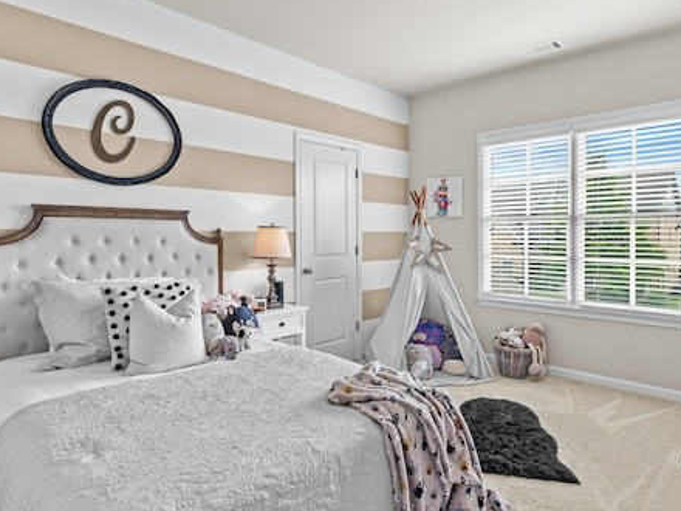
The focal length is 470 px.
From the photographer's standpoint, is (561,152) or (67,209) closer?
(67,209)

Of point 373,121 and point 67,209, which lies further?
point 373,121

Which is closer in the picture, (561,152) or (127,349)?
(127,349)

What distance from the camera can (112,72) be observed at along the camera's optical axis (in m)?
3.01

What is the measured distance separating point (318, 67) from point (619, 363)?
3.68 metres

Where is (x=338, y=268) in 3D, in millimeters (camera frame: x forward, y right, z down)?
(4574, -17, 122)

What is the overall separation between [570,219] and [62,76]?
158 inches

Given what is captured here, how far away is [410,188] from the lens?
17.5ft

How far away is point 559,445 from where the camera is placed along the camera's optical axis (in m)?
2.93

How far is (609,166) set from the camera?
12.8ft

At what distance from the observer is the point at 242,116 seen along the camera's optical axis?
3729 mm

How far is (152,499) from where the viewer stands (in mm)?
1188

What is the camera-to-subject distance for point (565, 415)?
3.37 metres

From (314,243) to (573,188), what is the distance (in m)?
2.37

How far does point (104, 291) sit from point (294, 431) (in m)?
1.48

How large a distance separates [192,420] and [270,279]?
2.19m

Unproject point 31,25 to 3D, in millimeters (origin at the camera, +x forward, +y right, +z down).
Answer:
(2664, -1751, -1309)

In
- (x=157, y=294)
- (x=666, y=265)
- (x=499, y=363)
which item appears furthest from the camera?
(x=499, y=363)

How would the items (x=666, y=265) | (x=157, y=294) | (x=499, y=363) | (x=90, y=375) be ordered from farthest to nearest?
(x=499, y=363), (x=666, y=265), (x=157, y=294), (x=90, y=375)

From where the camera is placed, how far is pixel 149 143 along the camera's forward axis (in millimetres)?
3189

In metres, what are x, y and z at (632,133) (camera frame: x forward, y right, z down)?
(3.76, 2.40, -1.00)

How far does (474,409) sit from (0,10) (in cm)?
381

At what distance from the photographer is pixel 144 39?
315cm
